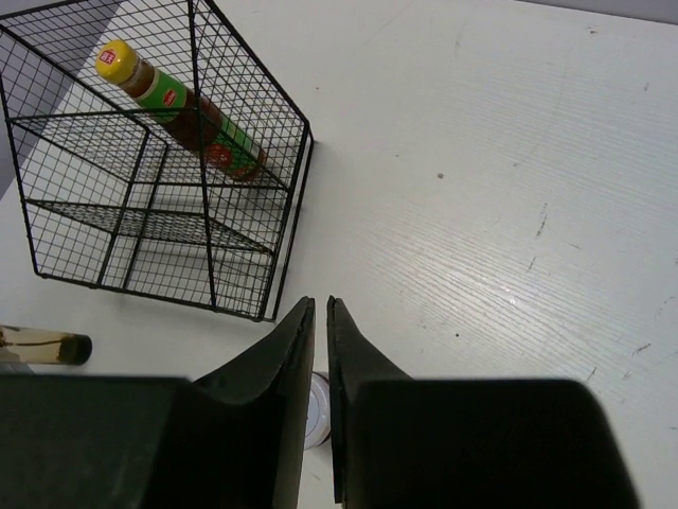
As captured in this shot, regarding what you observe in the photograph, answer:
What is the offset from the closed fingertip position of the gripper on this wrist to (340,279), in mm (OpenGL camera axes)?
(8, -3, -296)

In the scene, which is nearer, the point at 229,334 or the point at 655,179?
the point at 655,179

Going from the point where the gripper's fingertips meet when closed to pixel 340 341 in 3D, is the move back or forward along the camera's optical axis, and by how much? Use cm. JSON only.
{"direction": "back", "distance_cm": 5.0}

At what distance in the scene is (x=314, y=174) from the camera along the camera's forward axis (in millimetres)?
495

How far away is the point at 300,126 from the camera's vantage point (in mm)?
482

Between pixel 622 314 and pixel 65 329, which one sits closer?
pixel 622 314

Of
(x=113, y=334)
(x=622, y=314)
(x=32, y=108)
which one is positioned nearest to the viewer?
(x=622, y=314)

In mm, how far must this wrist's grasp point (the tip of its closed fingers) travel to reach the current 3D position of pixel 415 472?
114

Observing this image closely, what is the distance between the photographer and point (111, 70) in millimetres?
318

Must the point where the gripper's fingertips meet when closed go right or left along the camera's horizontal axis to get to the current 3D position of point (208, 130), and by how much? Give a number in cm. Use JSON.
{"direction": "left", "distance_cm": 11.8}

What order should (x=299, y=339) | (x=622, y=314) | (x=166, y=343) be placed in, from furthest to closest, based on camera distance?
(x=166, y=343) → (x=622, y=314) → (x=299, y=339)

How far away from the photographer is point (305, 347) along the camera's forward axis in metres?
0.118

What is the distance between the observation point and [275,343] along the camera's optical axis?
10.3 cm

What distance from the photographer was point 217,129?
36.6cm

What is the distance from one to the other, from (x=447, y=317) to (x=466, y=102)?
0.233m

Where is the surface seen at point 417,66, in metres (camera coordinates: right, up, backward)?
(0.092, 0.226, -0.481)

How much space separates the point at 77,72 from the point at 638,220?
89.1cm

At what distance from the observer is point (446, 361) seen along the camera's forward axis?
384 mm

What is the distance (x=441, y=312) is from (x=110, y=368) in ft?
1.404

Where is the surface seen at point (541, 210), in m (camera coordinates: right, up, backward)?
(0.190, 0.047, -0.388)

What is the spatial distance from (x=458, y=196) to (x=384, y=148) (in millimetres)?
104

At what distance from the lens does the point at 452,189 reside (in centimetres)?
42.6

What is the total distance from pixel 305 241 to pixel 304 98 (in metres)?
0.195

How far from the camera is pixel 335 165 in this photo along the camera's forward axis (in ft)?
1.599

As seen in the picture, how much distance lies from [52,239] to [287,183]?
42.7 cm

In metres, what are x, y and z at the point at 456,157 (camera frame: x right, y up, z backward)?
(0.122, 0.108, -0.434)

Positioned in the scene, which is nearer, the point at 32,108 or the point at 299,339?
the point at 299,339
